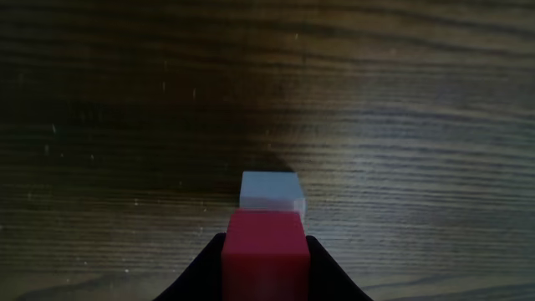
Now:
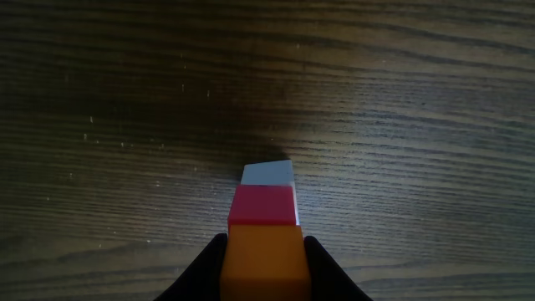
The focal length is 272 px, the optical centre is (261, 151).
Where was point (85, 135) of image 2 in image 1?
[47, 146]
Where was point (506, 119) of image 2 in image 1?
[525, 112]
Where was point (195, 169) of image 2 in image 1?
[180, 183]
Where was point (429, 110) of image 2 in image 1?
[443, 105]
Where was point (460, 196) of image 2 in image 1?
[479, 200]
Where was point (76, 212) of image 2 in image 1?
[37, 241]
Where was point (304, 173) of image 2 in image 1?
[307, 182]
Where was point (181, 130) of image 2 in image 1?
[163, 137]
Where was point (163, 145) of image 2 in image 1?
[141, 156]
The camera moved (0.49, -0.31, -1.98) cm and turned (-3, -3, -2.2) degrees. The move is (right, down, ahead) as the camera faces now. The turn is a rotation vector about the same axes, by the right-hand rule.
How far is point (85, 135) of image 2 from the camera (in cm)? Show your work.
In image 1: (47, 146)
Lens distortion: small
Without the rotation = (47, 146) rotated by (3, 3, 2.2) degrees = (69, 125)
Disparity in x = 69 - 85 = -16 px
Pixels from centre = 69 - 261 = -192 px
Depth = (focal length * move right - pixels from centre * move ahead) / disparity = (272 * 0.49 - (-192) * (-1.98)) / (-16) = (133.28 - 380.16) / (-16) = -246.88 / (-16) = 15.4 cm
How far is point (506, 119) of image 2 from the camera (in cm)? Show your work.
In image 1: (525, 112)
Lens distortion: small
Without the rotation = (525, 112) rotated by (3, 3, 2.2) degrees = (558, 106)
Disparity in x = 558 - 506 = 52 px
Pixels from centre = 558 - 261 = 297 px
Depth = (focal length * move right - pixels from centre * move ahead) / disparity = (272 * 0.49 - 297 * (-1.98)) / 52 = (133.28 - (-588.06)) / 52 = 721.34 / 52 = 13.9 cm
